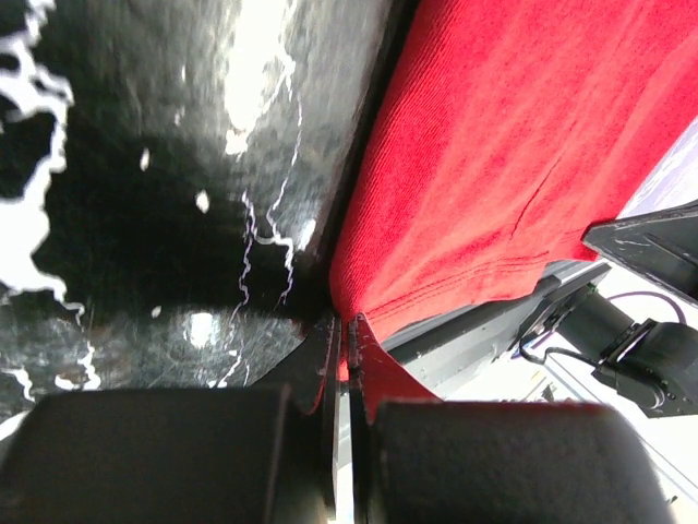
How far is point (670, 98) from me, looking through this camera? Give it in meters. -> Roughly 0.207 meters.
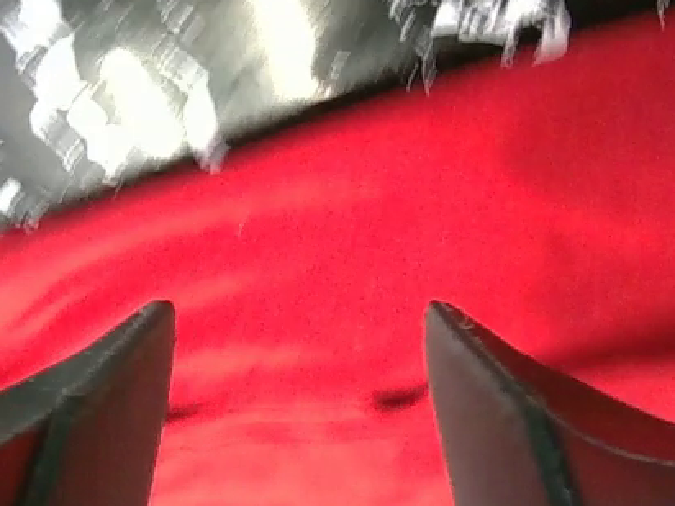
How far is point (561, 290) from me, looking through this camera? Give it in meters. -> Roughly 0.200 meters.
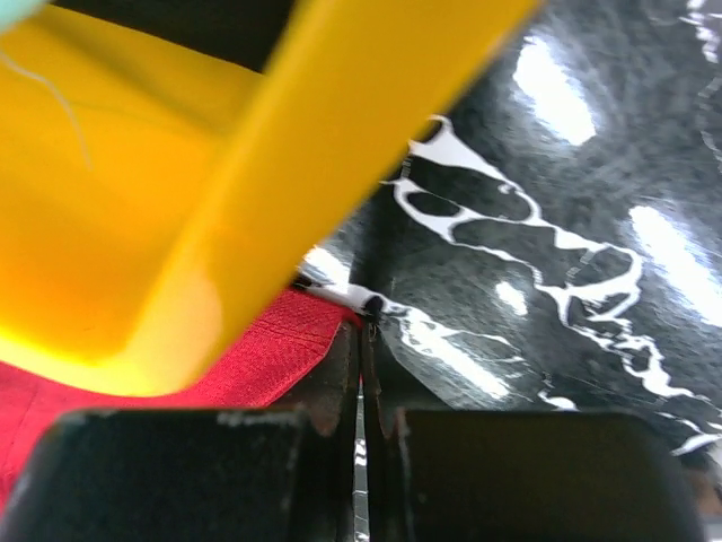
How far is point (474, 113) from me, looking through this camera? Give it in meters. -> Roughly 0.094 meters.
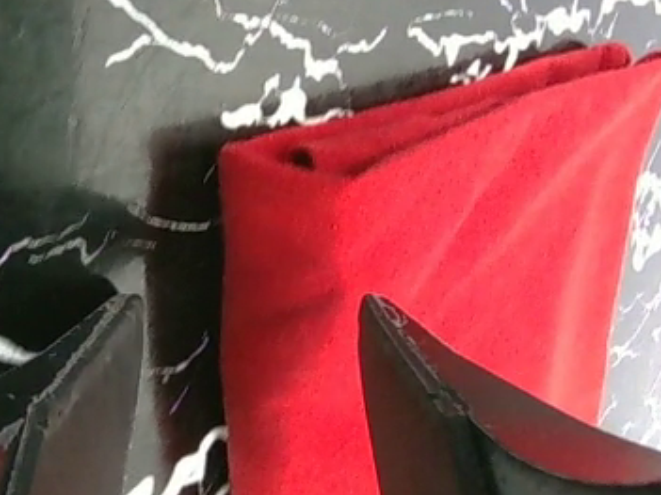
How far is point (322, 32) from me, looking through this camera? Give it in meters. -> Roughly 0.174 meters.
